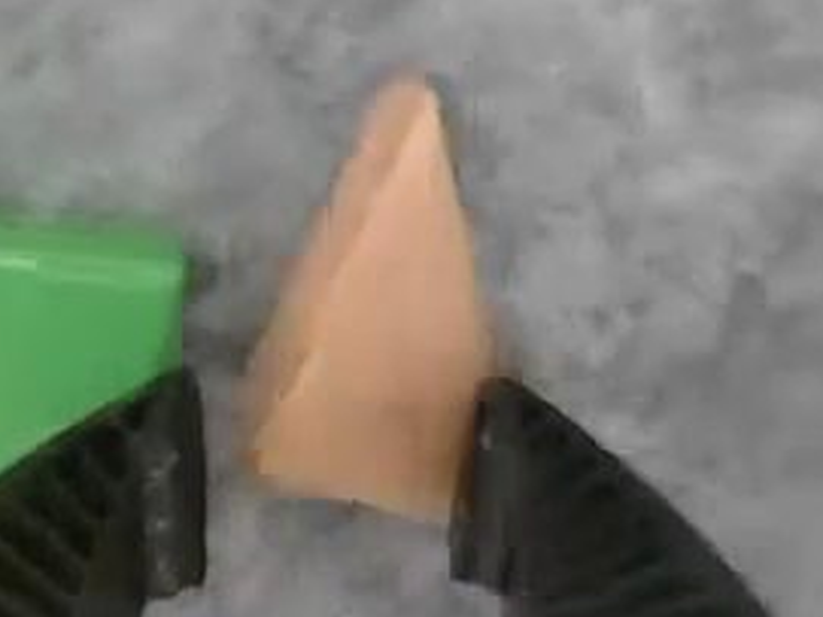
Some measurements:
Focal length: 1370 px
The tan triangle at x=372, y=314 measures 0.8 in across.
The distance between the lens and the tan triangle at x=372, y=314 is 4.8 in.
